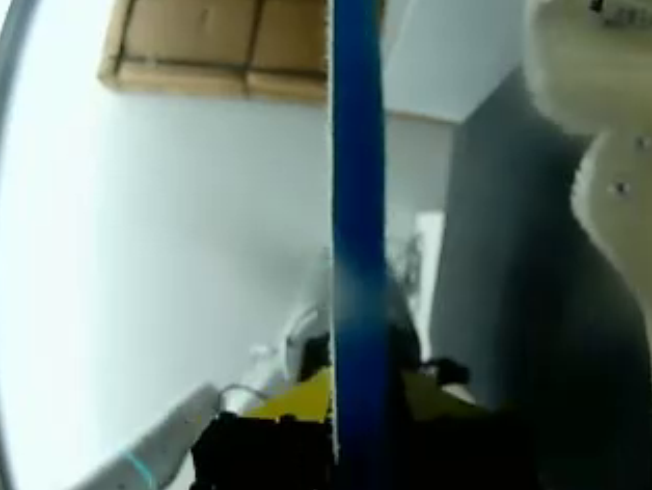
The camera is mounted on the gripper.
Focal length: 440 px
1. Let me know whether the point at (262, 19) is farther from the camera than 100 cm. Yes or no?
yes
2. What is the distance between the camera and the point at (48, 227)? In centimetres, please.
155.2 cm
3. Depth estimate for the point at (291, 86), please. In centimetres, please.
136.6 cm
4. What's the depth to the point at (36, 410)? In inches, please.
62.7 in
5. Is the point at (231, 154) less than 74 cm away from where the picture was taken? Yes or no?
no
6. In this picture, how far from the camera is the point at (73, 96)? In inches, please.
60.0 in
